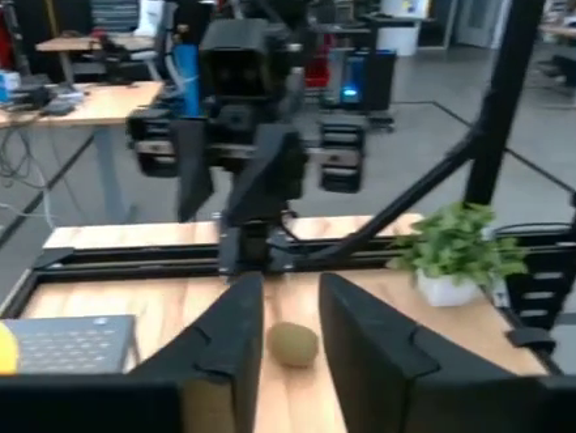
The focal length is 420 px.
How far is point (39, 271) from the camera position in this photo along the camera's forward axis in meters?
0.67

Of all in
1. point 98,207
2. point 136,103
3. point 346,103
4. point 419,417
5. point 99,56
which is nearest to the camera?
point 419,417

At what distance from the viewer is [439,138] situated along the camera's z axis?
3960mm

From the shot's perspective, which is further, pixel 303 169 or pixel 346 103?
pixel 346 103

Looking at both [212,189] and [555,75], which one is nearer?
[212,189]

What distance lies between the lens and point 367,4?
3874mm

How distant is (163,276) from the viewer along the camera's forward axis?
697 millimetres

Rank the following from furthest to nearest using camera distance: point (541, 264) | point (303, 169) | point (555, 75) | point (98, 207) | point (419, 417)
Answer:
point (555, 75), point (98, 207), point (541, 264), point (303, 169), point (419, 417)

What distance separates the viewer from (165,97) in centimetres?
221.6

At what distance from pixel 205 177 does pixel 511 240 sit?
20.00 inches

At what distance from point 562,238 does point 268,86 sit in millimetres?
734

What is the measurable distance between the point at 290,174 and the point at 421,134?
13.197 feet

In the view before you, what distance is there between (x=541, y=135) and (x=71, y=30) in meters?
4.58

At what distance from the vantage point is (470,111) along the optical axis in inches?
178.23

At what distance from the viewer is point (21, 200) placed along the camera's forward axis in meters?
2.68

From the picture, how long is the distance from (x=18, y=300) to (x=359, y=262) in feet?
1.81

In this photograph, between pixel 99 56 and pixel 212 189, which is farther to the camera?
pixel 99 56

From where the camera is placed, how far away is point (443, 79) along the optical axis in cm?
536.3

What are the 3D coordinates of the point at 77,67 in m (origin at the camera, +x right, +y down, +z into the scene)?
(-2.058, -1.456, 3.974)

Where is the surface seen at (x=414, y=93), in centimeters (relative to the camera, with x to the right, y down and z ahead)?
(144.3, -141.1, 499.8)

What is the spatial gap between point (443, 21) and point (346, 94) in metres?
2.53

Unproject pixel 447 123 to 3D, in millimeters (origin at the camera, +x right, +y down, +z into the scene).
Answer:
(1575, -923, 4349)

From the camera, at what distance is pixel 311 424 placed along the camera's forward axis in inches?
18.65
